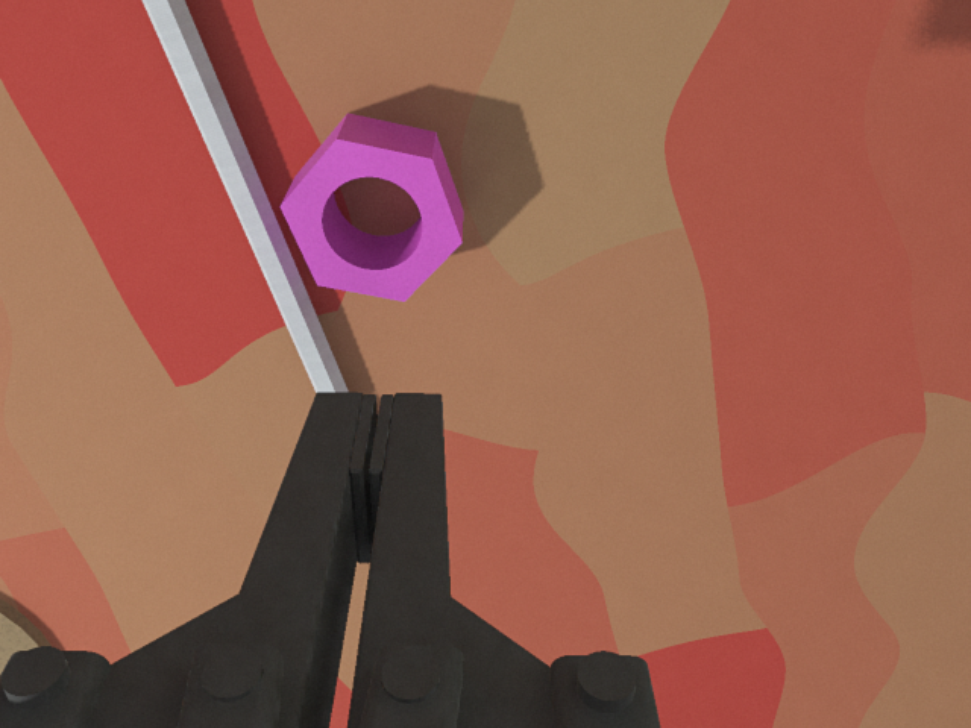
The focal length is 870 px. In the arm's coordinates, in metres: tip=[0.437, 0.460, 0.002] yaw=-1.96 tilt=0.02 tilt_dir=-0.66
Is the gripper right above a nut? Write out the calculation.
Nut: at (361, 251)
Spot straight below the gripper: (418, 200)
Gap right in the picture: about -0.014 m
Gap up in the picture: about -0.014 m
Picture right, in the arm's axes = (cos(yaw), sin(yaw)) = (cos(-1.96), sin(-1.96)) = (-0.379, -0.925)
Picture up, in the arm's axes = (-sin(yaw), cos(yaw)) = (0.925, -0.379)
Move = gap right * picture right + gap up * picture up = -0.014 * (-0.379, -0.925) + (-0.014) * (0.925, -0.379) = (-0.008, 0.018) m
Target = tip + move = (0.437, 0.460) + (-0.008, 0.018) = (0.429, 0.478) m
Distance to move = sqrt((-0.008)^2 + 0.018^2) = 0.01970 m
Lined up (within 0.02 m)? 0.01970 < 0.02, so yes
